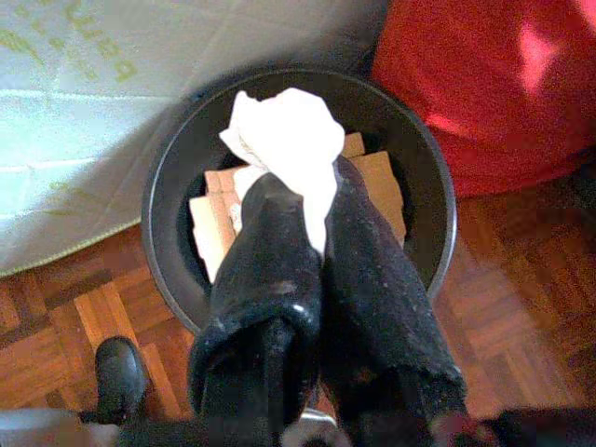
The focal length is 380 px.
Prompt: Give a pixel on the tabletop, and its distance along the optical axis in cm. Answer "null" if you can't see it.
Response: null

Prompt: Does the photo show a round black trash bin? Answer yes or no.
Response: Yes

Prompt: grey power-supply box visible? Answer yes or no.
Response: No

